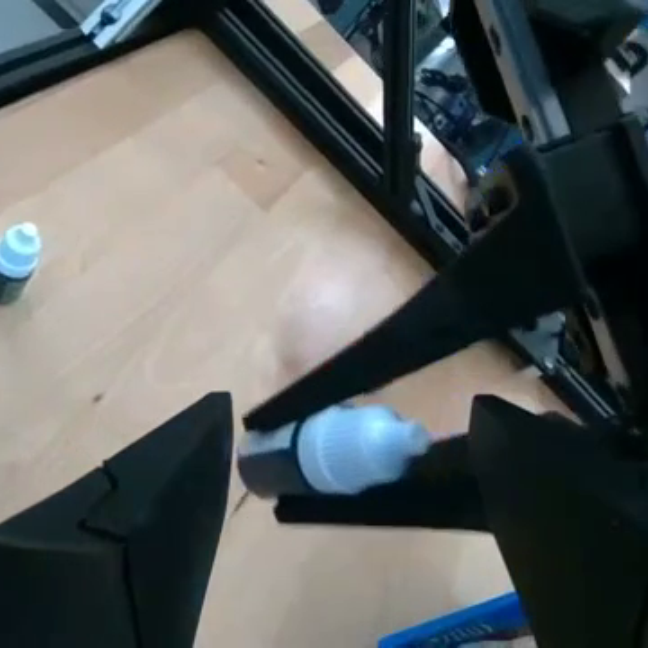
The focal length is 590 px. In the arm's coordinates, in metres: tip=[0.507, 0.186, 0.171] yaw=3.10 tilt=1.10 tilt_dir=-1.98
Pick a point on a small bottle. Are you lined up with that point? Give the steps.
Small bottle: pixel (342, 449)
Going straight down, the gripper lands at: (324, 440)
Gap right in the picture ≈ 0.004 m
Gap up in the picture ≈ -0.002 m
Picture right, in the arm's axes = (cos(yaw), sin(yaw)) = (cos(3.10), sin(3.10)) = (-0.999, 0.042)
Picture up, in the arm's axes = (-sin(yaw), cos(yaw)) = (-0.042, -0.999)
Move = gap right * picture right + gap up * picture up = 0.004 * (-0.999, 0.042) + (-0.002) * (-0.042, -0.999) = (-0.004, 0.002) m
New position = tip + move = (0.507, 0.186) + (-0.004, 0.002) = (0.503, 0.188) m
Distance to move = sqrt((-0.004)^2 + 0.002^2) = 0.004 m
Lined up (within 0.02 m)? 0.004 < 0.02, so yes
